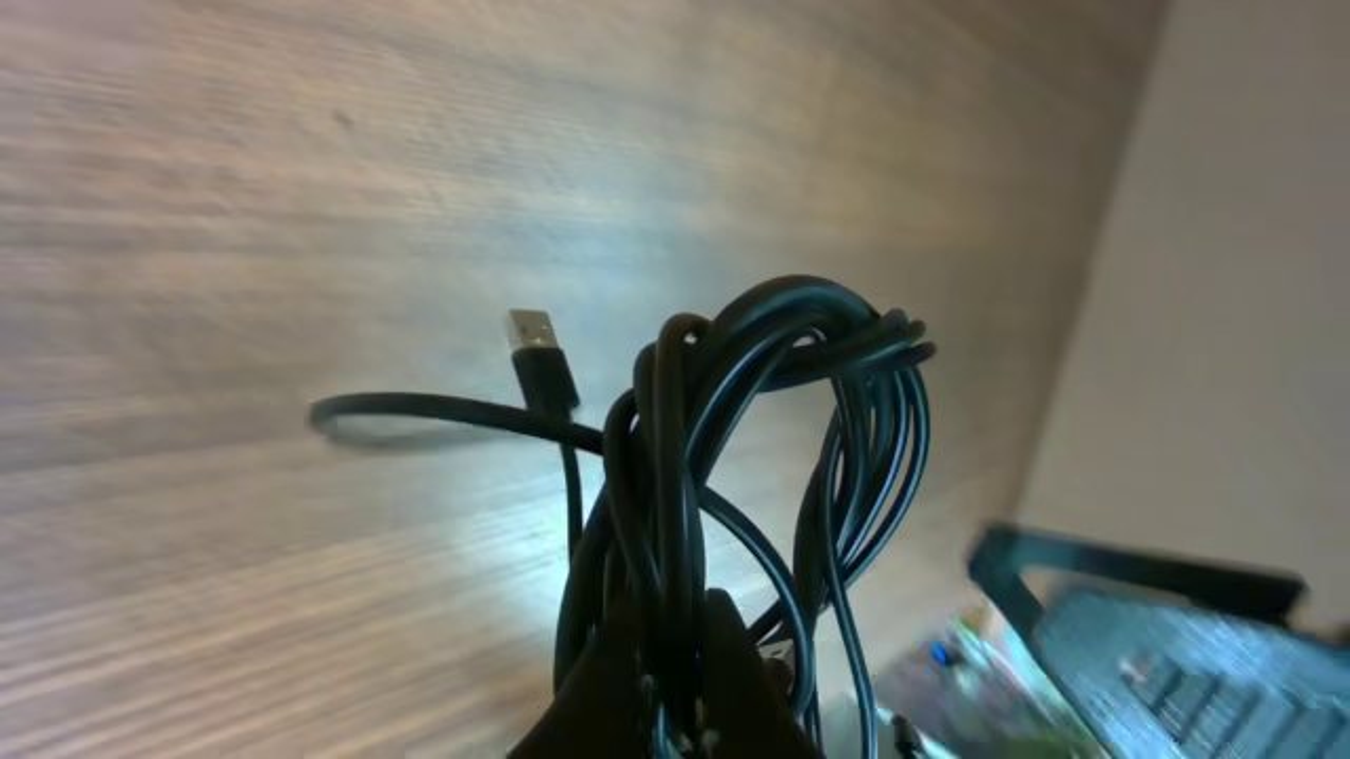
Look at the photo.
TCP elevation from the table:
19cm.
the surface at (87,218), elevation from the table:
0cm.
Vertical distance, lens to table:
25cm.
